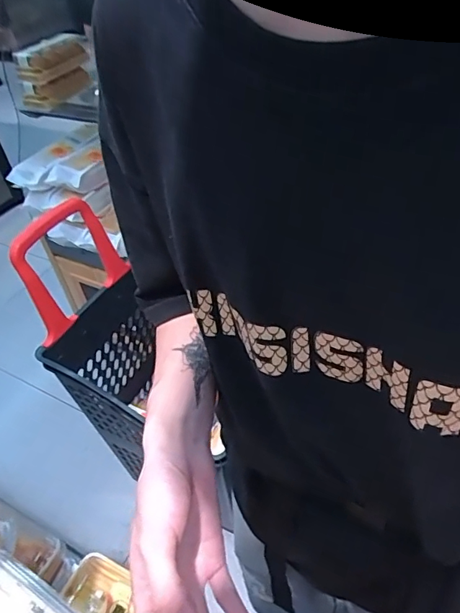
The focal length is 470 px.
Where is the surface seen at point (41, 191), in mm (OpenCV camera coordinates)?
(-504, -308, 1268)

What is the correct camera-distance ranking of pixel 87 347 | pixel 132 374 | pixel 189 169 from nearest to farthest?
pixel 189 169
pixel 87 347
pixel 132 374

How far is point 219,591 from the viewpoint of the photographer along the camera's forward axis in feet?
1.049

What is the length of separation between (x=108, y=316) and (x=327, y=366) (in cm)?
92.4

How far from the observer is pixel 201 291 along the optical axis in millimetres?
326

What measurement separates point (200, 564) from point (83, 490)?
4.732 ft

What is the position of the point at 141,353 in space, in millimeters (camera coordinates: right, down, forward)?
(-234, 126, 1256)

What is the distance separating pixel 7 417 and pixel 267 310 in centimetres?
175.2

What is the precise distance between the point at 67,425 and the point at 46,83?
120.9 cm

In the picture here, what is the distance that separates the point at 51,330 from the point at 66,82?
67.1 centimetres

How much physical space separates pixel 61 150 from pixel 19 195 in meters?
1.186

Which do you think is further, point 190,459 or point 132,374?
point 132,374

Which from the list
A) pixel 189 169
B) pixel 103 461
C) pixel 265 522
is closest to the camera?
pixel 189 169

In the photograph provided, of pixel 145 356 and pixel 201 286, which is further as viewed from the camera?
pixel 145 356

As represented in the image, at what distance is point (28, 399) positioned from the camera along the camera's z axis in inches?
72.44

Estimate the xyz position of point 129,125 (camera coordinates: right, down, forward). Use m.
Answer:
(-0.062, -0.112, 0.291)

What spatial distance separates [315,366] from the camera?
0.288 meters

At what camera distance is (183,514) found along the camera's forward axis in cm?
29.0

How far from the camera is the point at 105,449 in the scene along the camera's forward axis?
1.723 metres

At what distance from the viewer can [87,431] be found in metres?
1.792

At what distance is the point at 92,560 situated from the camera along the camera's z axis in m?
0.632

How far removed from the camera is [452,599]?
380 millimetres

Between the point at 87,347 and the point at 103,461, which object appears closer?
the point at 87,347
